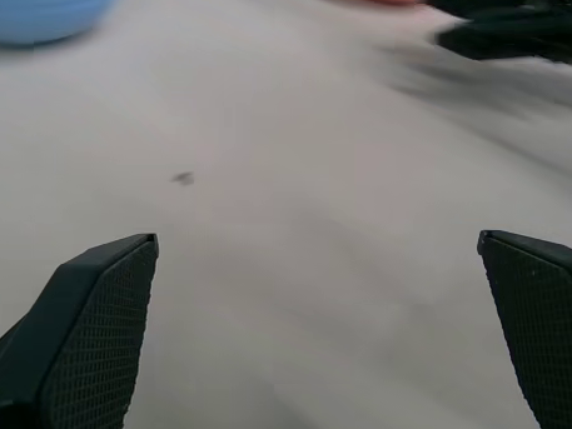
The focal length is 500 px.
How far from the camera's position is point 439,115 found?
11.66 inches

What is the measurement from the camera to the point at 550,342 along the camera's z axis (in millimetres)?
78

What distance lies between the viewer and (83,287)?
71 mm

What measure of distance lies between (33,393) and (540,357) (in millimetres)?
75

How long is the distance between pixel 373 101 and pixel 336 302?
0.163 m

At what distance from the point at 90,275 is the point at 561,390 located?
0.240 ft

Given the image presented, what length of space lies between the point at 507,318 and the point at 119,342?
0.229 feet

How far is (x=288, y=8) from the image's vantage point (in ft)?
1.306

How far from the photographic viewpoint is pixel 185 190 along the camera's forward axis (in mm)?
211

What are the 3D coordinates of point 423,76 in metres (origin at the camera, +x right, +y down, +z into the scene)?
(0.092, -0.093, 0.331)

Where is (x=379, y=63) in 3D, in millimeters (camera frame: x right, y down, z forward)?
(64, -104, 339)

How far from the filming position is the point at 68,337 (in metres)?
0.062

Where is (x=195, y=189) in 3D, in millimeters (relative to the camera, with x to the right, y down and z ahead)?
(-39, -11, 212)

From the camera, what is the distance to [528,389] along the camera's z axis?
0.084 m

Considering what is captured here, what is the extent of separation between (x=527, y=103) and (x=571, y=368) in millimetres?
297

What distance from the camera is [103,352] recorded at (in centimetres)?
7.2

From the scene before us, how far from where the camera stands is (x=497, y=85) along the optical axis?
339 mm
